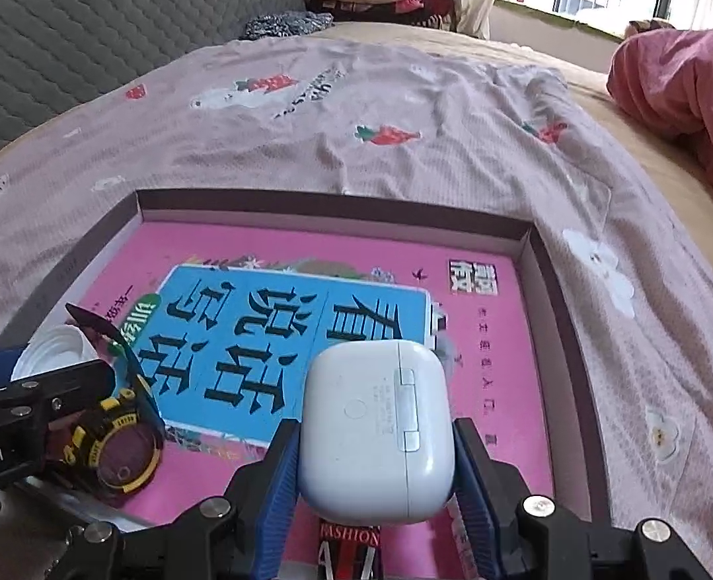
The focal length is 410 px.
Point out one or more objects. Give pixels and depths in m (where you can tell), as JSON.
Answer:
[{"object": "white earbud case", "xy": [375, 430], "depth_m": 0.102}, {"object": "small white bottle", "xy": [458, 530]}, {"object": "grey quilted headboard", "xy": [51, 27]}]

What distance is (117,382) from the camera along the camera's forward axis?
0.601 ft

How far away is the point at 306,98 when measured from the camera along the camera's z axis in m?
0.522

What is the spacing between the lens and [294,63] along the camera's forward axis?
0.670 metres

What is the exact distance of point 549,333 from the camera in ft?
0.650

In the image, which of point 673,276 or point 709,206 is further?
point 709,206

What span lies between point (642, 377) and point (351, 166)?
0.981ft

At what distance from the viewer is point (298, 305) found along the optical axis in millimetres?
229

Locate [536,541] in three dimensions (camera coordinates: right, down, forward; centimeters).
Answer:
(3.4, 4.8, 6.1)

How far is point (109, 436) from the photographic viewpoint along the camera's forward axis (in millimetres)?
121

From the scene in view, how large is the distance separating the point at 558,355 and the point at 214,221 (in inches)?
9.78

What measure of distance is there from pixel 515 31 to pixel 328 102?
2.477m

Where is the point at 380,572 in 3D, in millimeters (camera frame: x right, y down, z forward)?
(7, 96, 114)

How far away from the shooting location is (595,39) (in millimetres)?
2010

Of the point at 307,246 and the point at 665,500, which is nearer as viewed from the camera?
the point at 665,500

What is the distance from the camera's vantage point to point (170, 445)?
0.524 feet

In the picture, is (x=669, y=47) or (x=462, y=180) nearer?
(x=462, y=180)

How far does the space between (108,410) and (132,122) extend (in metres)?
0.508
